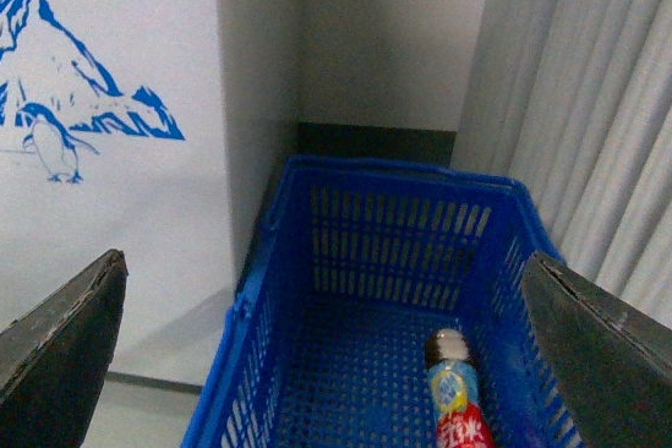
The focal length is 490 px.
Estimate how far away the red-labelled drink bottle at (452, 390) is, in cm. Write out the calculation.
True size ≈ 5.7 cm
Opposite edges: (431, 393), (477, 387)
Size in pixels = √((477 − 431)² + (393 − 387)²) = 46 px
Depth = focal length × true size / size in pixels = 490 × 5.7 / 46 = 60.7 cm
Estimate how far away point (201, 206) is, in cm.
42.8
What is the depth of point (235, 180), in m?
0.439
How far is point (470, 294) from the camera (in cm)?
68.7
